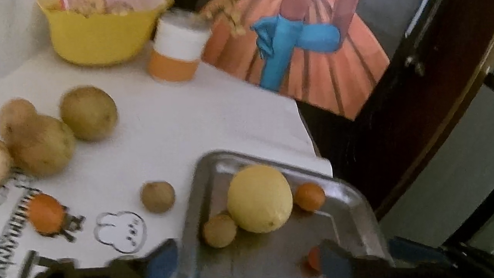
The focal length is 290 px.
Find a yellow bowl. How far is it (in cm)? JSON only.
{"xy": [100, 38], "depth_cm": 31.5}
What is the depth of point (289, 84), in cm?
80.3
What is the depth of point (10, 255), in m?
0.140
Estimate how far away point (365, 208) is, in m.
0.312
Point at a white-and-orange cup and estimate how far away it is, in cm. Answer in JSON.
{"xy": [183, 33], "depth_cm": 35.6}
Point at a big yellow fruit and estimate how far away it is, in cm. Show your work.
Pixel: (260, 198)
Endpoints: (260, 165), (260, 232)
Size in the image = 232 - 165 = 67 px
Physical size: about 5.6 cm
Depth = focal length * physical size / size in the image = 290 * 5.6 / 67 = 24.2 cm
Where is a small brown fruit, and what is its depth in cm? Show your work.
Pixel: (157, 196)
Endpoints: (157, 181), (157, 213)
Size in the image = 213 - 181 = 32 px
Physical size: about 2.5 cm
Depth = focal length * physical size / size in the image = 290 * 2.5 / 32 = 22.7 cm
